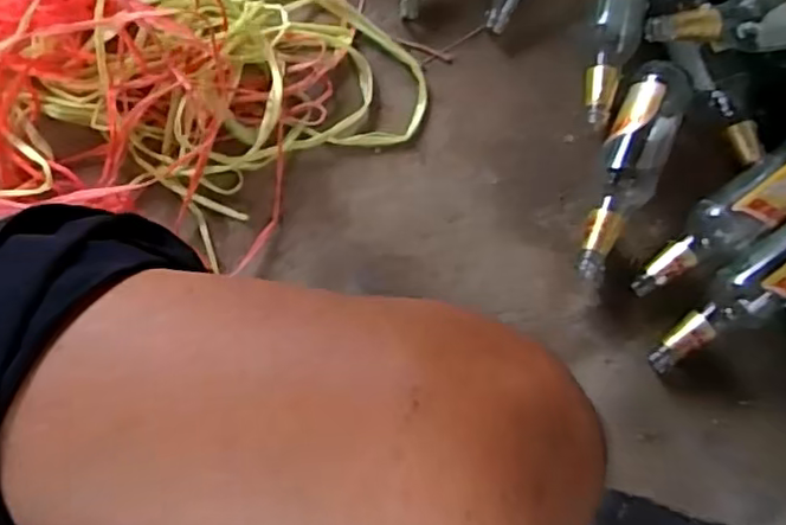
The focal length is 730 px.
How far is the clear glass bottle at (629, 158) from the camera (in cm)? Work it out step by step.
Edge pixels: (669, 63), (585, 276)
True span ≈ 25.6 cm
Span in the image = √((669 - 585)² + (276 - 63)²) = 229 px
Depth = focal length × true span / span in the image = 730 × 25.6 / 229 = 81.6 cm
